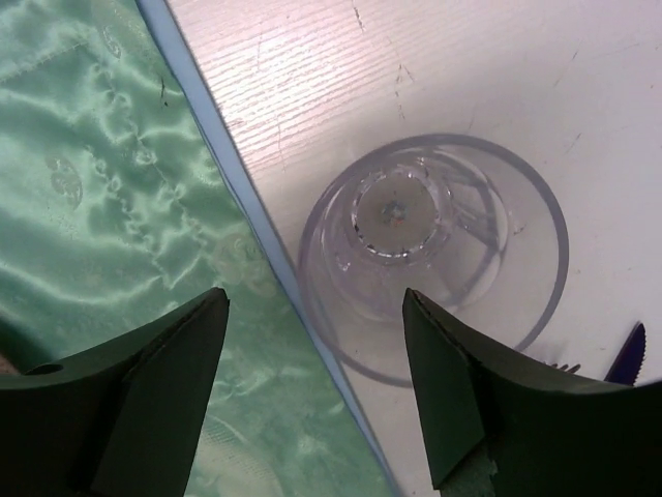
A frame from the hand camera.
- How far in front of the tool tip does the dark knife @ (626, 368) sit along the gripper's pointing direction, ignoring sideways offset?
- 0.6 in
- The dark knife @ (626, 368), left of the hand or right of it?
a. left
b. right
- b.
